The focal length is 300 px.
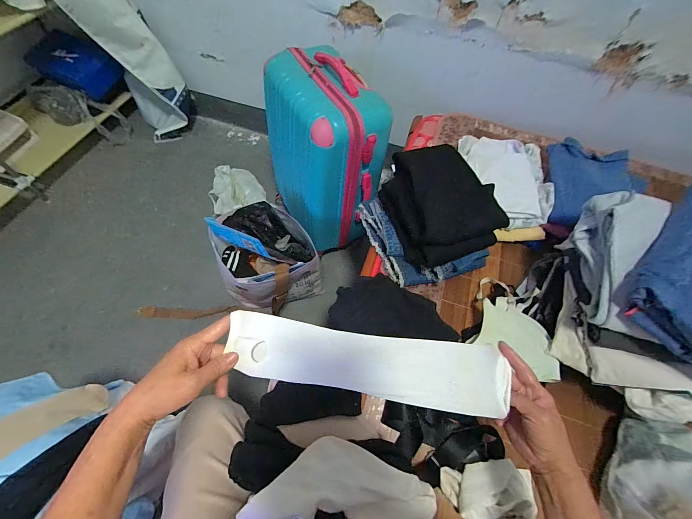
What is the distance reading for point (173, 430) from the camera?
24.03 inches

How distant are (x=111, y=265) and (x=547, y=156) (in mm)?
1548

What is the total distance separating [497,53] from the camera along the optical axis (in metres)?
0.984

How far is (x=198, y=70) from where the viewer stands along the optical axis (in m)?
1.358

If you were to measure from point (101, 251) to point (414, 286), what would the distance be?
4.082 ft

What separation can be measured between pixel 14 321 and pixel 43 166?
669 millimetres

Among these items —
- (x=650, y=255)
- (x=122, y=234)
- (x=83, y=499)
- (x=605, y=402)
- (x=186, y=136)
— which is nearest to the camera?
(x=83, y=499)

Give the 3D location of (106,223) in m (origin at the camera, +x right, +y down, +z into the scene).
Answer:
(-1.005, -0.153, 1.258)

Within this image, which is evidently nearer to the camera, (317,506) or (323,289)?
(317,506)

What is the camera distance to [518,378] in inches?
16.11

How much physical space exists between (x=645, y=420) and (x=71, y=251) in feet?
5.783

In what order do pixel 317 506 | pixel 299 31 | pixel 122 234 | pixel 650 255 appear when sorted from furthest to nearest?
1. pixel 122 234
2. pixel 299 31
3. pixel 650 255
4. pixel 317 506

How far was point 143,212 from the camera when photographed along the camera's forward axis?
51.12 inches

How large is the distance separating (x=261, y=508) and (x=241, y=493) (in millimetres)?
71

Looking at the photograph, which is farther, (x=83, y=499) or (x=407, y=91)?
(x=407, y=91)

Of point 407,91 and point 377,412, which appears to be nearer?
point 377,412

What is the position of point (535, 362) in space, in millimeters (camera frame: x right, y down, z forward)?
(366, 198, 579)

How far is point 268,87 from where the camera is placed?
2.898 feet

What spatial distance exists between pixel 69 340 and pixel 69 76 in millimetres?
1127

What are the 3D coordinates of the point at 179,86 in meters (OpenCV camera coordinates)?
(-0.745, -0.773, 1.342)

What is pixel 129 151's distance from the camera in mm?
1413

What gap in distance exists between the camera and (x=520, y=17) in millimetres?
884

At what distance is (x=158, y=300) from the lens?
3.759ft
